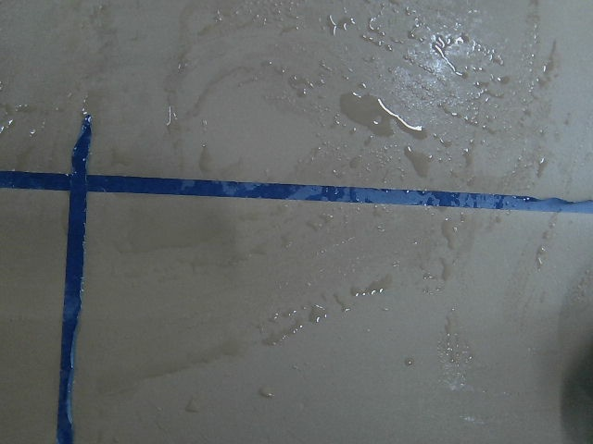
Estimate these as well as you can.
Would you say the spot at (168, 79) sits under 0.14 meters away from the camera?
No
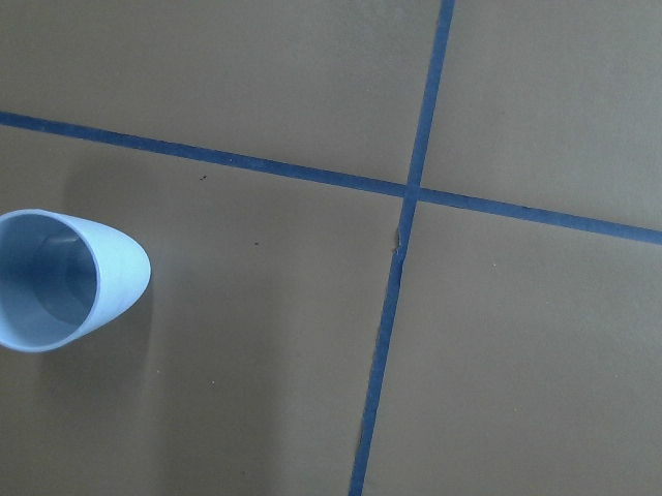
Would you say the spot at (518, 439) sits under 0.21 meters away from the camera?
No
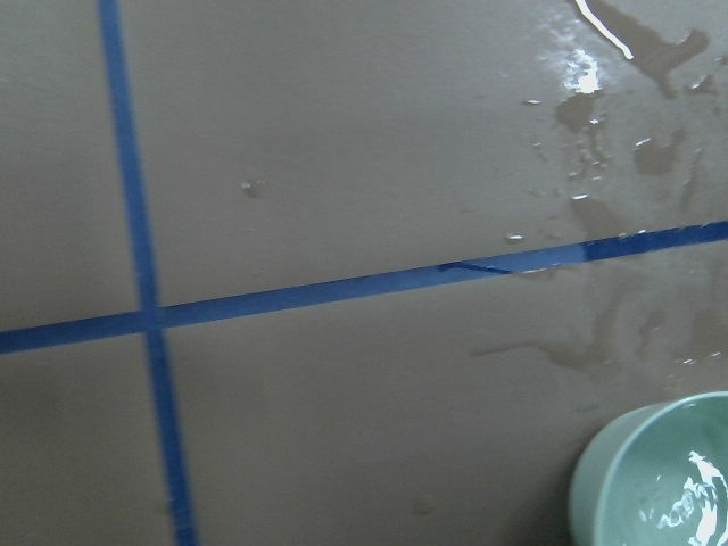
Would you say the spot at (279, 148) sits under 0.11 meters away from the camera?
No
